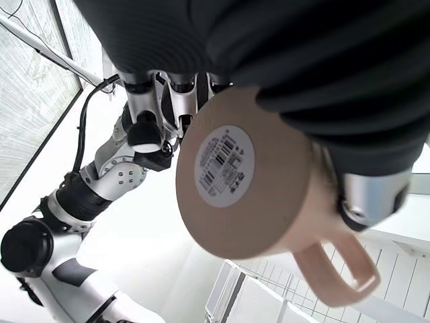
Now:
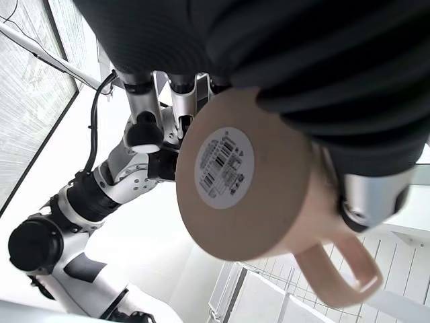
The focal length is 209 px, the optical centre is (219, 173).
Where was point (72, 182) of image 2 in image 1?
[63, 184]
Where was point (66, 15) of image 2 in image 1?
[73, 13]
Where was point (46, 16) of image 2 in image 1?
[51, 13]
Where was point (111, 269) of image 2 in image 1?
[102, 274]
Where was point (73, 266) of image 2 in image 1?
[62, 269]
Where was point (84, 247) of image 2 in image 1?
[76, 252]
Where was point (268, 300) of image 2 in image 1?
[265, 306]
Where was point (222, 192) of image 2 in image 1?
moved
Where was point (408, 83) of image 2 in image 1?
on the gripper
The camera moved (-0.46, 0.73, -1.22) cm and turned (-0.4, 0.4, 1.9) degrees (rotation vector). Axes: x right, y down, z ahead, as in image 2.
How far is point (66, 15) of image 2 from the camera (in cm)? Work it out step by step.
Same point in image 1: (73, 13)
Lens distortion: small
With the camera's turn undone = (73, 13) rotated by (0.4, -0.4, -1.9) degrees = (65, 15)
Parallax in x = 65 - 66 = -1 px, too small to triangulate
Depth by eye: about 137.0 cm
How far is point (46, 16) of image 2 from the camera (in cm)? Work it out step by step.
Same point in image 1: (51, 13)
Lens distortion: small
With the camera's turn undone = (51, 13) rotated by (0.4, -0.4, -1.9) degrees = (42, 15)
Parallax in x = 42 - 46 = -4 px, too small to triangulate
Depth by eye: about 118.8 cm
